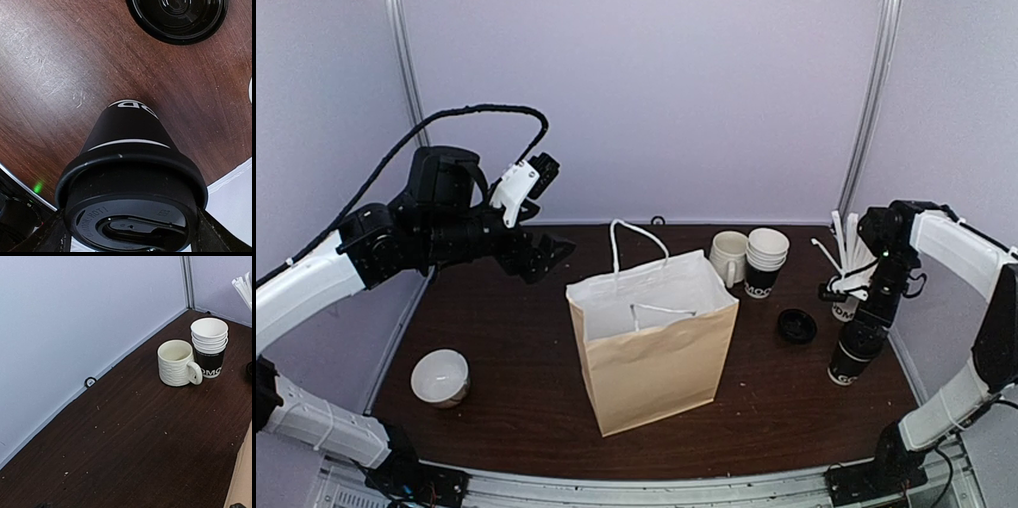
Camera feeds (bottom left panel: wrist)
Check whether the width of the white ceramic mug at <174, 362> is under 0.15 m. yep
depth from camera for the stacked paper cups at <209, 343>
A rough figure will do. 0.45 m
